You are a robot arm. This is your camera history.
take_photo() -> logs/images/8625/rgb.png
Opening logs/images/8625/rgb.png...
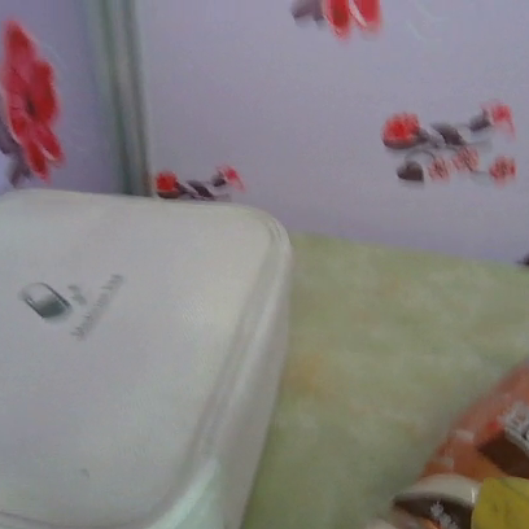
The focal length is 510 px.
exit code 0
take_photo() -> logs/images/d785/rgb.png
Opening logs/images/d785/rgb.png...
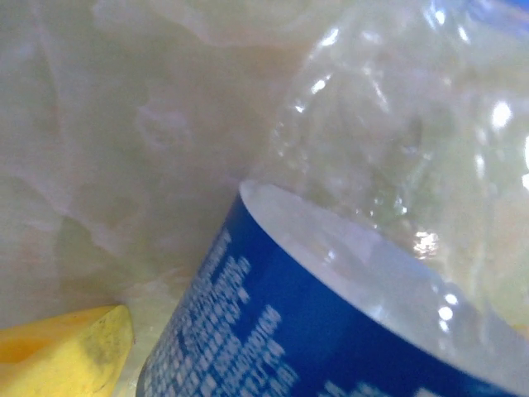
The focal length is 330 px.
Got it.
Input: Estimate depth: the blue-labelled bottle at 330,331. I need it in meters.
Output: 0.048
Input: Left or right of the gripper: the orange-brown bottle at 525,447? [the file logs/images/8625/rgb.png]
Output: right
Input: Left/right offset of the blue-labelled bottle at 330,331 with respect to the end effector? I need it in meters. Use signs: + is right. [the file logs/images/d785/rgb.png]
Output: 0.009
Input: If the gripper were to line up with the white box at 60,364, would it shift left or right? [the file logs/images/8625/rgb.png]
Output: left
